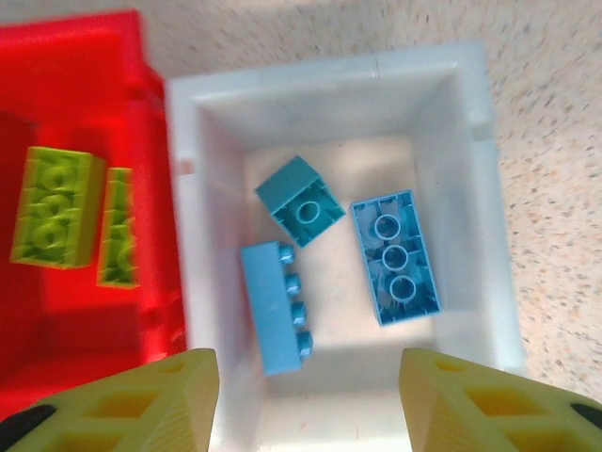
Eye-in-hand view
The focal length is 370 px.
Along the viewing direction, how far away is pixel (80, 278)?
Around 21.9 cm.
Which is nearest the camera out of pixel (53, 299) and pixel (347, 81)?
Pixel (347, 81) is in front.
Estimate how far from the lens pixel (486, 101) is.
Approximately 13.4 cm.
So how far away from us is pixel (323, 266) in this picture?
21.2 cm from the camera.
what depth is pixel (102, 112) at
Approximately 20.7 cm.
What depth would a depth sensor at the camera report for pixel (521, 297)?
Roughly 20.5 cm from the viewpoint.
